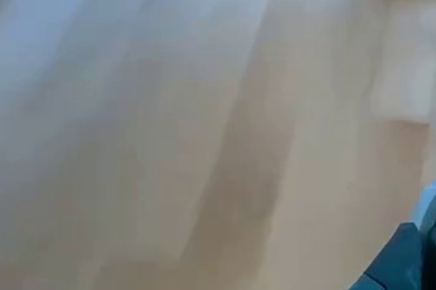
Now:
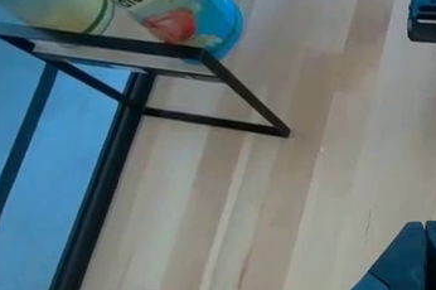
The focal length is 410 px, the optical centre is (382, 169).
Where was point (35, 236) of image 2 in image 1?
out of view
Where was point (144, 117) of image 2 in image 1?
out of view
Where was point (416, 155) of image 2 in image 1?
out of view
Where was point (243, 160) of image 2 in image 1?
out of view
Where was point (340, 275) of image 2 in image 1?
out of view
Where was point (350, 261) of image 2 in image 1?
out of view
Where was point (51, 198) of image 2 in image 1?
out of view
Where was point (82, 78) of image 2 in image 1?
out of view
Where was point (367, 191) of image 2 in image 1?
out of view
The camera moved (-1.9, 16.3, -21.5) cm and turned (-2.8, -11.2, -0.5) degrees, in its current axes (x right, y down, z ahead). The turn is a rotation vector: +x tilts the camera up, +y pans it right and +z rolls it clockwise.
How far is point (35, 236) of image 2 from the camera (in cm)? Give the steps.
In image 1: out of view, so can't triangulate
Depth by eye ~ 145.0 cm
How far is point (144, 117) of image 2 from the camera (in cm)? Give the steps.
In image 1: out of view, so can't triangulate
Depth by eye ~ 51.3 cm
